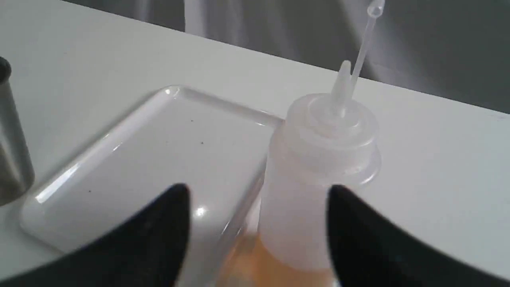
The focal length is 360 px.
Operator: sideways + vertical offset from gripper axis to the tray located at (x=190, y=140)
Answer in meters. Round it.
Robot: 0.09 m to the left, 0.10 m down
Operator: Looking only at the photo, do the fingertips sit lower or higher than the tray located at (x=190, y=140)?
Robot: lower
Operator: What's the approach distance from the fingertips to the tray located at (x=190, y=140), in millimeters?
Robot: 304 mm
